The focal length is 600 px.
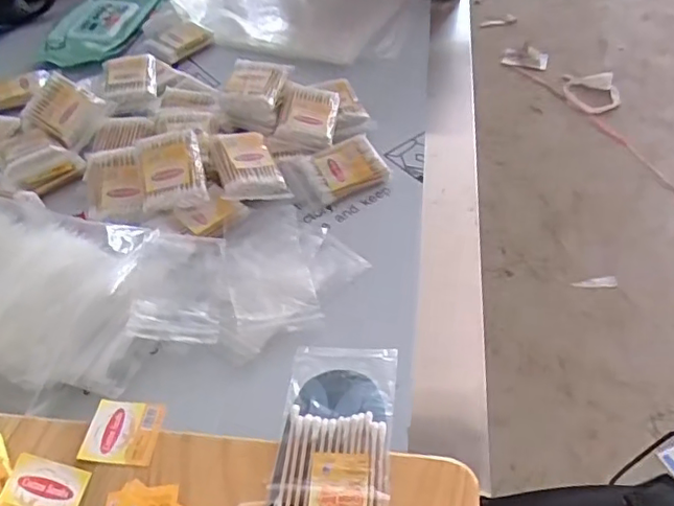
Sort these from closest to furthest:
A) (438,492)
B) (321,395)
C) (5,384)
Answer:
(438,492) < (321,395) < (5,384)

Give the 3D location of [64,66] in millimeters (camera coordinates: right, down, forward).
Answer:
(-323, -221, 718)

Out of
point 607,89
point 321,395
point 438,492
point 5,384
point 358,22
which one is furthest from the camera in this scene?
point 607,89

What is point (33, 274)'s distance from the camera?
0.456 m

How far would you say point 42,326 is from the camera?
438mm

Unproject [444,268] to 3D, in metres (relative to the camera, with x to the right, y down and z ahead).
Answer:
(0.094, 0.013, 0.526)

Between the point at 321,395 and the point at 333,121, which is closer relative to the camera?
the point at 321,395

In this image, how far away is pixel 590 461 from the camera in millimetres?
855

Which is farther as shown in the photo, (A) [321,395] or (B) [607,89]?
(B) [607,89]

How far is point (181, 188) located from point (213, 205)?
32 millimetres

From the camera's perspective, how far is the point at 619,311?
1036 mm

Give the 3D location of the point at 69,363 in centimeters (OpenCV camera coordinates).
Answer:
(-19.0, 7.8, 43.1)

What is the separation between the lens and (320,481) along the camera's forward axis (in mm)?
329

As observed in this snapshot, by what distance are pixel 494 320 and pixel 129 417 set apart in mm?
769

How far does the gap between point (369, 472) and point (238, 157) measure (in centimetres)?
32.7

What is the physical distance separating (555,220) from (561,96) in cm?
43.0

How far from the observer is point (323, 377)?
0.378m

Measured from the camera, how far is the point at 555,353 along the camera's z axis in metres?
0.986

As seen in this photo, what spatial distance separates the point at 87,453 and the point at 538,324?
82.3cm

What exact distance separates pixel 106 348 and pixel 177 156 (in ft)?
0.619

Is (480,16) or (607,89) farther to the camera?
(480,16)

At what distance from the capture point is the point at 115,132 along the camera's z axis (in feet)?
1.982

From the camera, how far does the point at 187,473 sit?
1.127 feet
